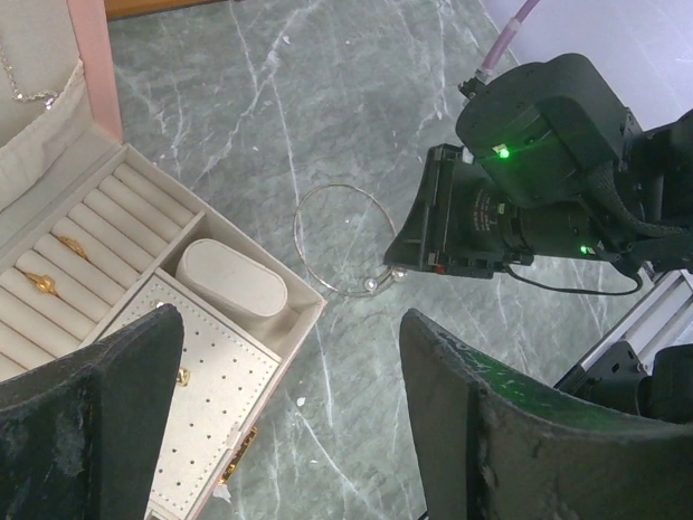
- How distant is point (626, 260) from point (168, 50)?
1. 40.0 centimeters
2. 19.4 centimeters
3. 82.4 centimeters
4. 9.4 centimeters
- 1.
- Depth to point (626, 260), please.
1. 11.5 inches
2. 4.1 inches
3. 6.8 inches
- 1.
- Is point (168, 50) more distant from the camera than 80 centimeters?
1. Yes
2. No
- 2.
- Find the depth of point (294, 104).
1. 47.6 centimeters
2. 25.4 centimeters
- 1.
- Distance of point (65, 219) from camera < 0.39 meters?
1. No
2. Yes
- 2.
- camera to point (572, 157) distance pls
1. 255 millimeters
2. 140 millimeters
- 1.
